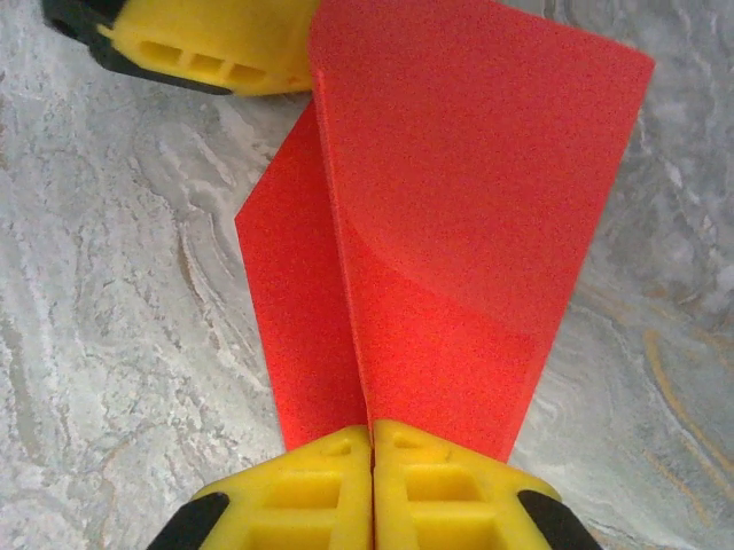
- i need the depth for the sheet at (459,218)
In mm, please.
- 126 mm, roughly.
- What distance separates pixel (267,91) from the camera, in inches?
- Around 5.5 in.
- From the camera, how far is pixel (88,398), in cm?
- Roughly 12.5 cm from the viewpoint.
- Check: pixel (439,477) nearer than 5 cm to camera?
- No
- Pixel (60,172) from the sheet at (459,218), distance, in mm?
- Roughly 137 mm in a straight line.
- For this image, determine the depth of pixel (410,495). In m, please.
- About 0.072 m from the camera.
